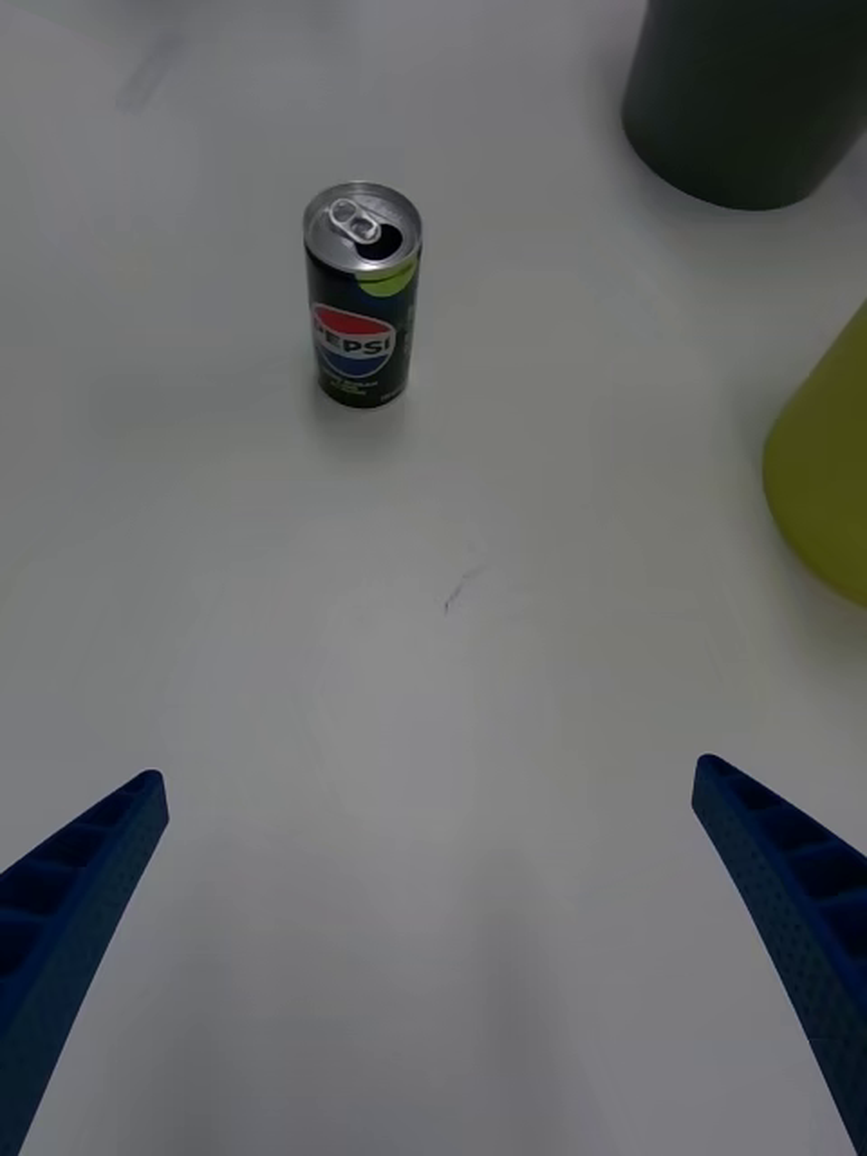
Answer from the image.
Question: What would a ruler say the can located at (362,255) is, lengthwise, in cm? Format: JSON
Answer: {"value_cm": 10.7}

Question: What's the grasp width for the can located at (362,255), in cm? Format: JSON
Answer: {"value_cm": 4.8}

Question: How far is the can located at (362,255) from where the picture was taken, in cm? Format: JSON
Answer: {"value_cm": 29.8}

